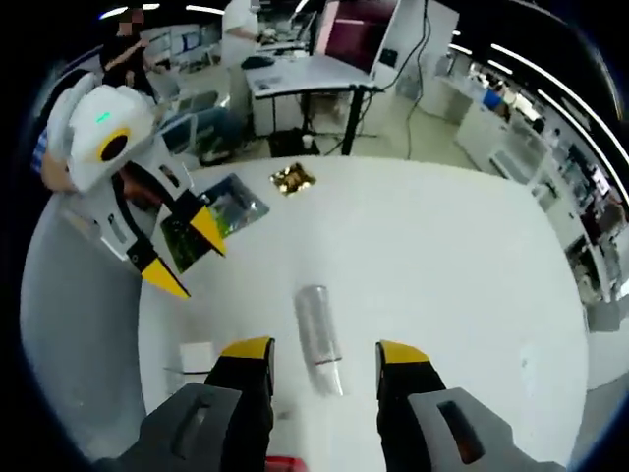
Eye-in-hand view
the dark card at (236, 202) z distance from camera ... 11.7 inches
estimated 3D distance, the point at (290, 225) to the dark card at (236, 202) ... 3.9 inches
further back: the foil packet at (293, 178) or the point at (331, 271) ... the foil packet at (293, 178)
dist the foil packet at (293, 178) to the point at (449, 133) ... 121.8 inches
